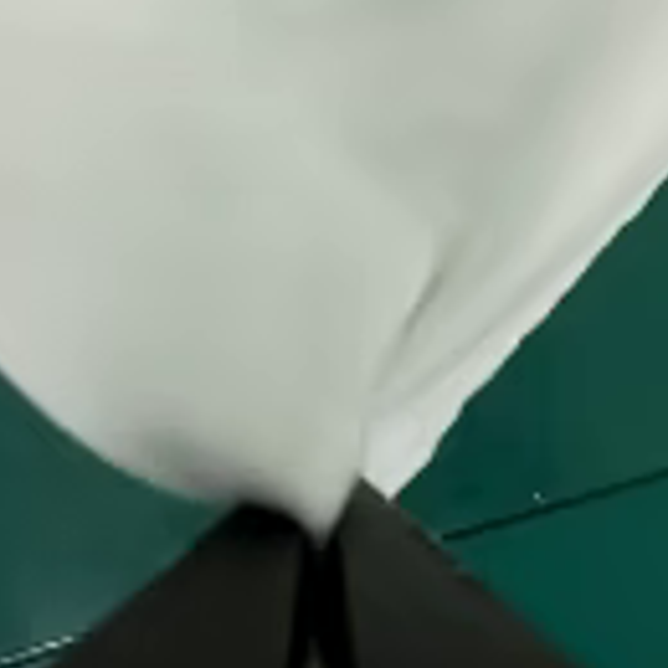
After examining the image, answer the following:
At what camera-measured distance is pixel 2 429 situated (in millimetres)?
332

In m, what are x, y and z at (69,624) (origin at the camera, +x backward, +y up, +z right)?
(-0.357, -0.084, -0.076)

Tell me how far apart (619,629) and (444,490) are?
0.281 feet

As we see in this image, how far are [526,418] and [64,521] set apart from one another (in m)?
0.137

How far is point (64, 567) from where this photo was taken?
35.1 cm

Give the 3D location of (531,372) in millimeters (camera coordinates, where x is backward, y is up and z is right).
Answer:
(-362, -11, 58)

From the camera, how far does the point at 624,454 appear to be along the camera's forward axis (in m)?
0.380

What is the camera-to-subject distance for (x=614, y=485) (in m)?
0.384

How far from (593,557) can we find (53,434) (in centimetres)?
17.4

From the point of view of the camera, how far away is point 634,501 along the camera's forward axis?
388 millimetres

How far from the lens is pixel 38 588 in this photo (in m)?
0.351

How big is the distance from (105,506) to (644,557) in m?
0.173

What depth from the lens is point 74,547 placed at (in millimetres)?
349

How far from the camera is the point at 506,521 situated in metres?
0.379

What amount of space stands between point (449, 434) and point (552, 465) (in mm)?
36

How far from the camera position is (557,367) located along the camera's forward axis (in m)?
0.364

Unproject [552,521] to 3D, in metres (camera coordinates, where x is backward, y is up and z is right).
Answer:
(-0.384, -0.058, 0.068)
